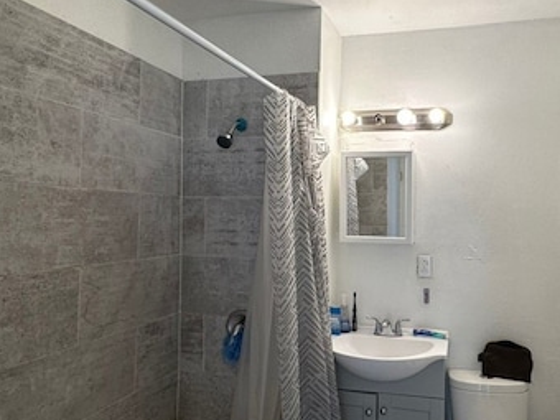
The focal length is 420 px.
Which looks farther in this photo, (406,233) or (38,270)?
(406,233)

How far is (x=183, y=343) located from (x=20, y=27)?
144 centimetres

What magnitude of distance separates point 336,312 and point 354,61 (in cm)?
134

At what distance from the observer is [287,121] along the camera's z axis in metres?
1.59

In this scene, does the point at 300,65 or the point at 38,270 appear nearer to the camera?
the point at 38,270

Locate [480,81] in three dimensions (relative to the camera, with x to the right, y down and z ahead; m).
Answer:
(1.03, -0.65, 1.94)

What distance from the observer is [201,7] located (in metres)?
2.06

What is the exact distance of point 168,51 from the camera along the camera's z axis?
83.5 inches

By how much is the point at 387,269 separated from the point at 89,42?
161cm

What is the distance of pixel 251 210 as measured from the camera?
2.07 metres

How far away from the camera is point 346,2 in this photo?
73.5 inches

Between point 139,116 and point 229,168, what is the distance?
442 millimetres

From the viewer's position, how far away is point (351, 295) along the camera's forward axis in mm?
2174

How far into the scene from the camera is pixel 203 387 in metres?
2.13

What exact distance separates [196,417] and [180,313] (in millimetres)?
508

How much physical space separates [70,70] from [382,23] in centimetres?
138

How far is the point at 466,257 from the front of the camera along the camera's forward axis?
1.95m

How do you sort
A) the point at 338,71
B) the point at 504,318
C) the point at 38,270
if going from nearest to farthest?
the point at 38,270
the point at 504,318
the point at 338,71

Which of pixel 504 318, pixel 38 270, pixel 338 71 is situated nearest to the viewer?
pixel 38 270

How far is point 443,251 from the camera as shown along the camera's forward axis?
2.00m

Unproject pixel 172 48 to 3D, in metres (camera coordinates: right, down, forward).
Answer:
(-0.48, -0.78, 2.14)

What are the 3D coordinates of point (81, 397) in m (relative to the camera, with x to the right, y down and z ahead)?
(-0.69, 0.68, 1.70)
